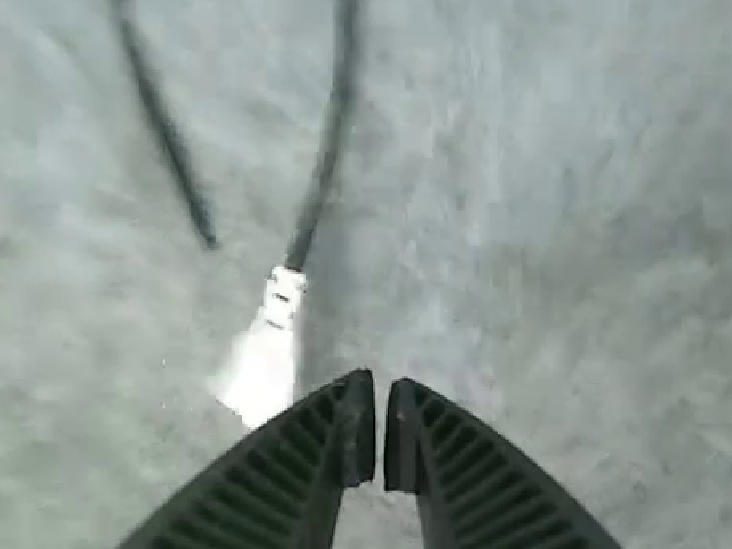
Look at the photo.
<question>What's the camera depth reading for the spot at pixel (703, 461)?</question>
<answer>22.5 centimetres</answer>
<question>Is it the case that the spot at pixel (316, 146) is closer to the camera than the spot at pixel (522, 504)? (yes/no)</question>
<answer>no</answer>
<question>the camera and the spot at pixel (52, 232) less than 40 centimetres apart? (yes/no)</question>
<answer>yes</answer>
